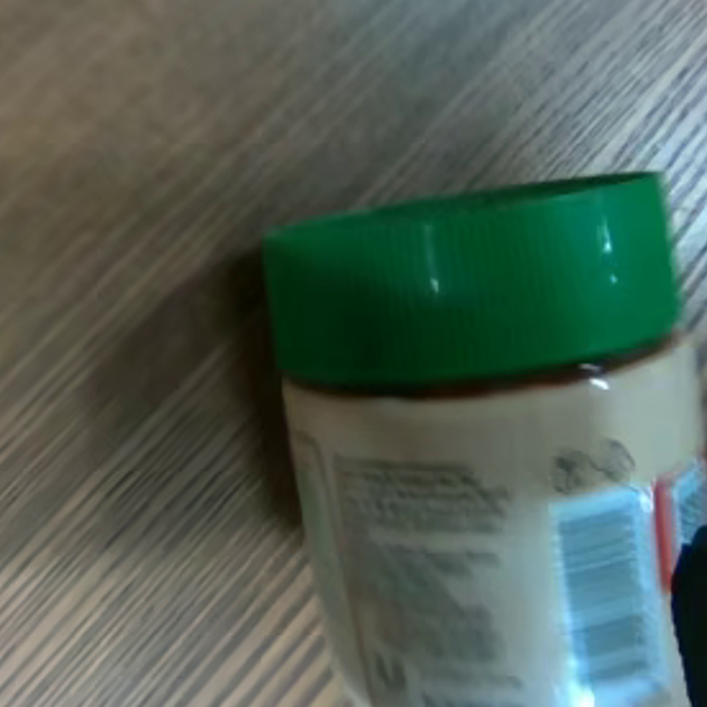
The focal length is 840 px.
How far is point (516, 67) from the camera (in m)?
0.19
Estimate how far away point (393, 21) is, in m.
0.18
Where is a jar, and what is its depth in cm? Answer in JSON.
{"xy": [485, 357], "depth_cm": 11.9}
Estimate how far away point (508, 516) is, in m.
0.12
